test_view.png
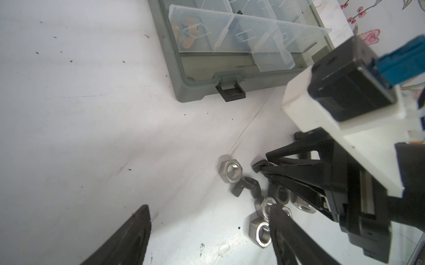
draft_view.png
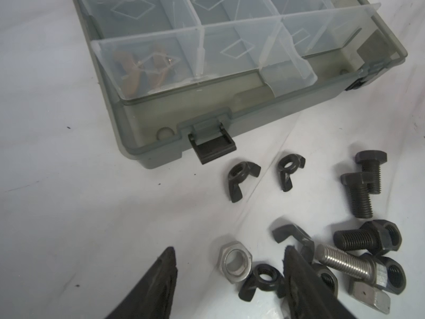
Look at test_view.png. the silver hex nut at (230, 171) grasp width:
2.8 cm
